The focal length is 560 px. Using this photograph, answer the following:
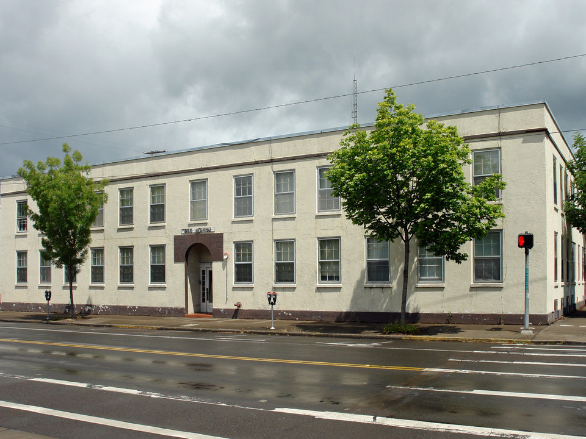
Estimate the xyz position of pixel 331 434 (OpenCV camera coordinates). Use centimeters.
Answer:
(48, 263, 677)

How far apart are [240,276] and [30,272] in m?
15.3

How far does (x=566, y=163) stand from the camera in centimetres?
2457

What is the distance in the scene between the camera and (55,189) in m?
27.4

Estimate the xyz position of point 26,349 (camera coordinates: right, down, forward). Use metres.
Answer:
(-7.71, 3.76, 16.35)

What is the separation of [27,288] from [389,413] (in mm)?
31250

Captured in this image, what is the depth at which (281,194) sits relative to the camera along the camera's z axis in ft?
81.9

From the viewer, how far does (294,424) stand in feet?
23.9

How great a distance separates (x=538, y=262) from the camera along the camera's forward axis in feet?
64.3

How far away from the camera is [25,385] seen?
422 inches

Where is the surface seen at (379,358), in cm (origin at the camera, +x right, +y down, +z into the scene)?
(206, 329, 1310)

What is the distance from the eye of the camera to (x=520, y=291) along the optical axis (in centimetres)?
1969

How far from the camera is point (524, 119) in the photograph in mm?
19989

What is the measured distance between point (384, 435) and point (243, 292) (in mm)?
19323

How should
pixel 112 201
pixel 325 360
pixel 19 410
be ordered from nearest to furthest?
pixel 19 410
pixel 325 360
pixel 112 201

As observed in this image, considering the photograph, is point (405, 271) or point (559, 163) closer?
point (405, 271)

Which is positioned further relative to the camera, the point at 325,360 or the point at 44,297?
the point at 44,297

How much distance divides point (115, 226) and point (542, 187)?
838 inches

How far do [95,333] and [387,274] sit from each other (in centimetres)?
1159

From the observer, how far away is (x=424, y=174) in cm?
1736

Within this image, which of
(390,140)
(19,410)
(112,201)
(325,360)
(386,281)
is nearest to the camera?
(19,410)

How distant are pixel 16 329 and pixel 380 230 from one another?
1577 centimetres

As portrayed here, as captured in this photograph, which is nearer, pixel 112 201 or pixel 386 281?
pixel 386 281
